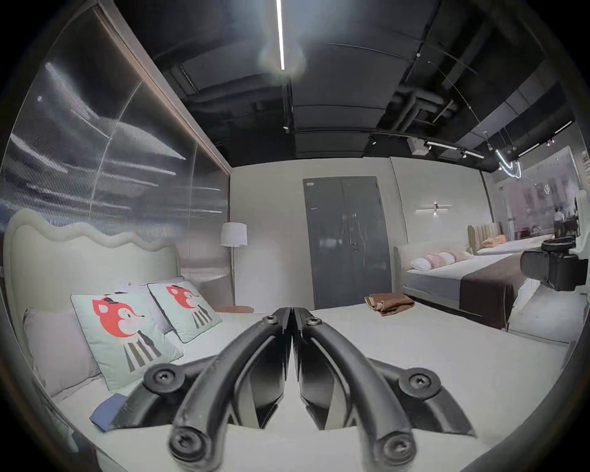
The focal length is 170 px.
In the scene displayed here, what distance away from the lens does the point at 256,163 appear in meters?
3.185

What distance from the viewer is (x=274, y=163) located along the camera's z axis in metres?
3.176

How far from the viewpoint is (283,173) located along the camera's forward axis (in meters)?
3.140

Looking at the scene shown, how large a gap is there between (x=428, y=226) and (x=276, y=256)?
10.152ft

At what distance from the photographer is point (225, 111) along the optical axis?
259.6 centimetres

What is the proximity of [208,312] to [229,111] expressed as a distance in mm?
3362

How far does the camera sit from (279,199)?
307.0cm

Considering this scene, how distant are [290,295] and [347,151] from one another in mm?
2804

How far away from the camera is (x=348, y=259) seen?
2.918 metres

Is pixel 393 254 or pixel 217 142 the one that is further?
pixel 217 142

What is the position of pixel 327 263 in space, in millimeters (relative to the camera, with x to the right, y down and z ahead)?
(536, 479, 2913)

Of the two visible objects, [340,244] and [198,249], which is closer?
[198,249]

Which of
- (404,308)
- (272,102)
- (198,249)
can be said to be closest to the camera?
(404,308)

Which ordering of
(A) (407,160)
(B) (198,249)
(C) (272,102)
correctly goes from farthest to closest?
1. (A) (407,160)
2. (C) (272,102)
3. (B) (198,249)

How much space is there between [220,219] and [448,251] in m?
4.237

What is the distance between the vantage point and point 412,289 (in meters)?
2.304

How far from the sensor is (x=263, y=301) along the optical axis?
2789 millimetres

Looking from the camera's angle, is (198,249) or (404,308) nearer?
(404,308)

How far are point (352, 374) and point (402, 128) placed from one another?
4.392m

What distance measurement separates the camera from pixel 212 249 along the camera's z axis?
2290 mm

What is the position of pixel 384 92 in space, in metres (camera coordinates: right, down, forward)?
(1.118, -1.797, 1.518)

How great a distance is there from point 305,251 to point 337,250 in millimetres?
557

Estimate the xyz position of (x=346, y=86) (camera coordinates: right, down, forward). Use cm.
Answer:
(59.5, -174.2, 149.7)
